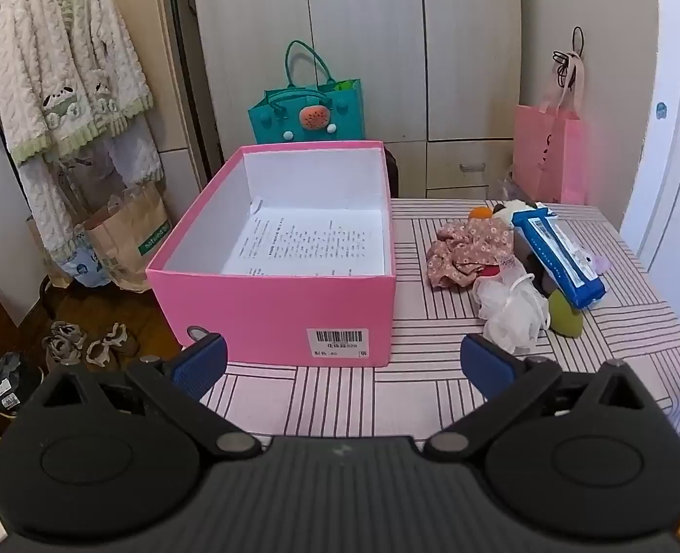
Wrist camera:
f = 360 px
**How far from the surface at (73, 294) is the surface at (606, 125) in centimetres?**
Approximately 213.9 centimeters.

**How far does the surface at (73, 294) lie from the point of view of this shot in centimetres?**
Approximately 143.5 centimeters.

**Q: distance between the surface at (353, 222) and the surface at (600, 294) in centimetres?**
Approximately 33.8 centimeters.

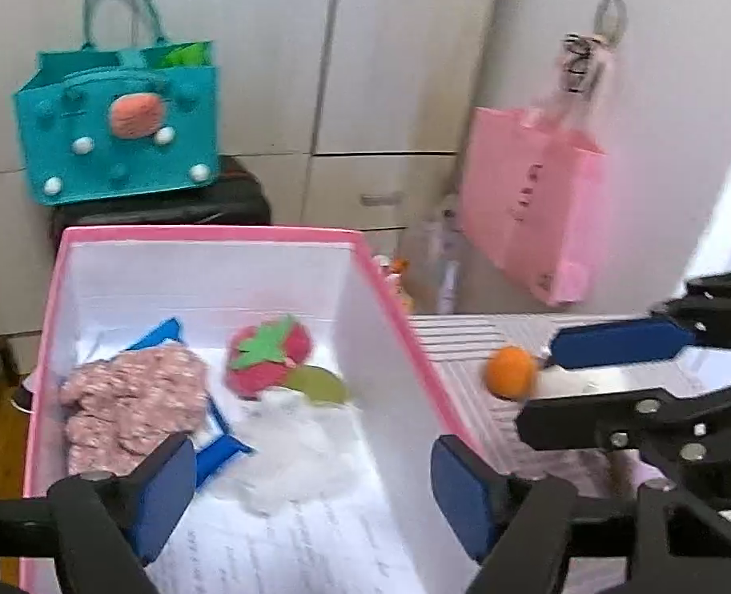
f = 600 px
**How far from the surface at (214, 212) is the surface at (56, 350) in centimetres?**
Approximately 63.9 centimeters.

**How far does the surface at (169, 143) lie from the point of view of this shot in centimetres?**
Approximately 83.1 centimeters.

**Q: distance between the surface at (169, 143) and the surface at (145, 376) in centimetres?**
Approximately 60.6 centimeters.

